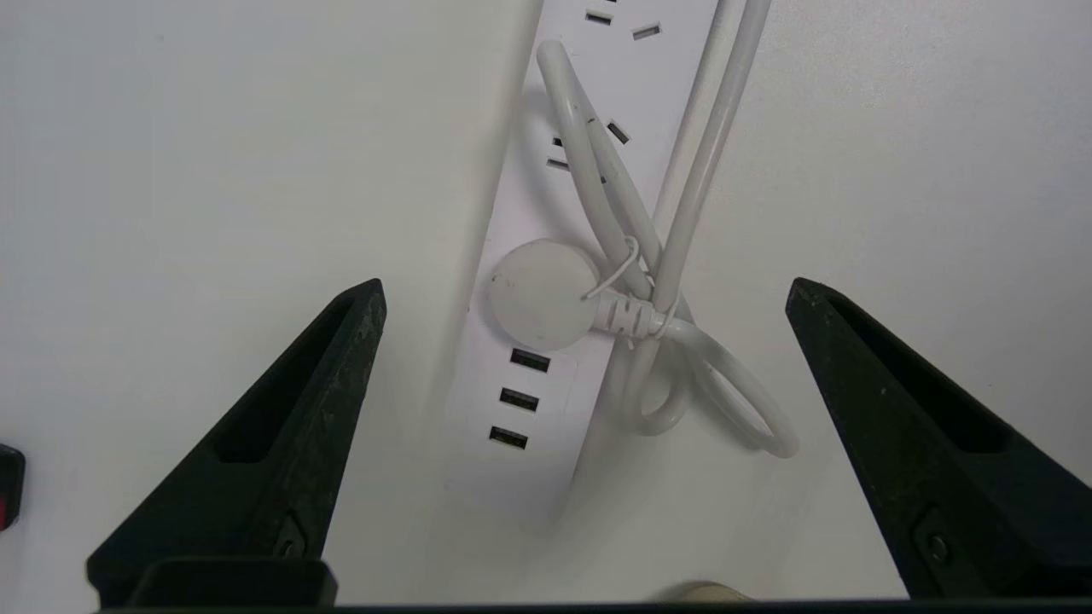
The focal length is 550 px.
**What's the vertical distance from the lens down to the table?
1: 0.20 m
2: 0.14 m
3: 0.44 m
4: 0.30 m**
1: 0.20 m

